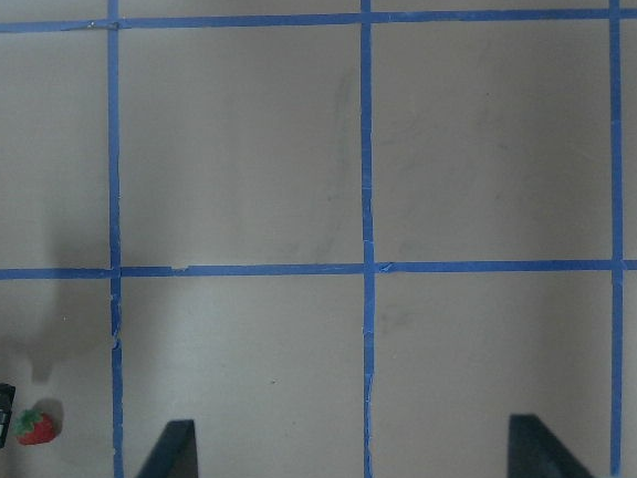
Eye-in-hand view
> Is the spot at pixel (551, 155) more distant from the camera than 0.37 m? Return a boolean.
true
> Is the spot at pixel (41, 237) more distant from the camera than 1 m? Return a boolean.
false
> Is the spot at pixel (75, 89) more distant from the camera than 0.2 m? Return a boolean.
true
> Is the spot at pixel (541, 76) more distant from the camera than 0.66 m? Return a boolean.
false
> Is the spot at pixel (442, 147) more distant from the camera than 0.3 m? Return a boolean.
true
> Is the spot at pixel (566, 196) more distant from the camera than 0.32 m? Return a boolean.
true
